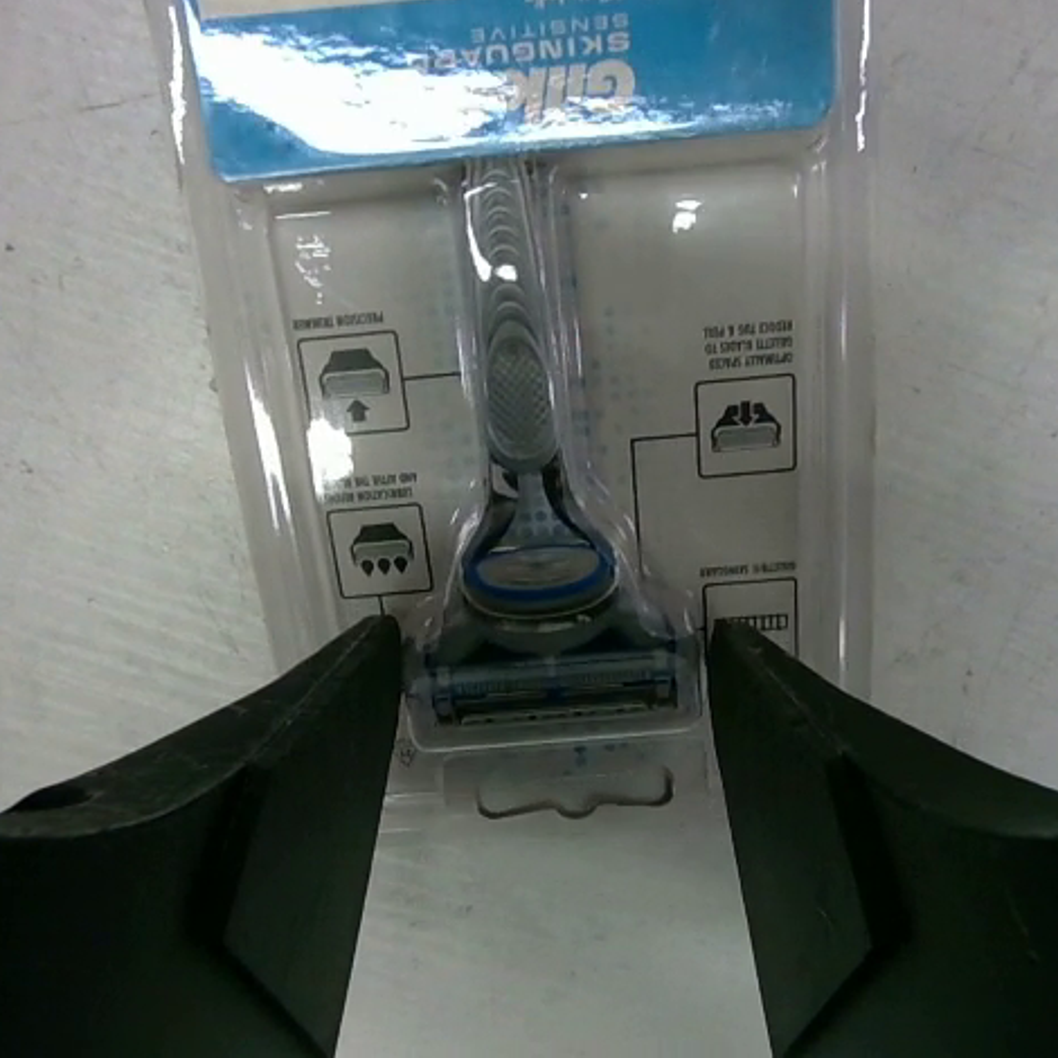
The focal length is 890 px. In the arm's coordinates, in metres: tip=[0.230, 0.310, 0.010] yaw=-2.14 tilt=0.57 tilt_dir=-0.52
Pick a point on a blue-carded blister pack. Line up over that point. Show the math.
Blue-carded blister pack: pixel (532, 230)
Where the gripper would land: (538, 626)
Offset right in the image: about 0.000 m
Offset up in the image: about 0.064 m
Image right, in the arm's axes = (cos(yaw), sin(yaw)) = (cos(-2.14), sin(-2.14)) = (-0.539, -0.842)
Image up, in the arm's axes = (-sin(yaw), cos(yaw)) = (0.842, -0.539)
Move = offset right * image right + offset up * image up = 0.000 * (-0.539, -0.842) + 0.064 * (0.842, -0.539) = (0.054, -0.034) m
New position = tip + move = (0.230, 0.310) + (0.054, -0.034) = (0.284, 0.276) m
Length of the move = sqrt(0.054^2 + (-0.034)^2) = 0.064 m
Lined up before moving (within 0.02 m)? 0.064 >= 0.02, so no
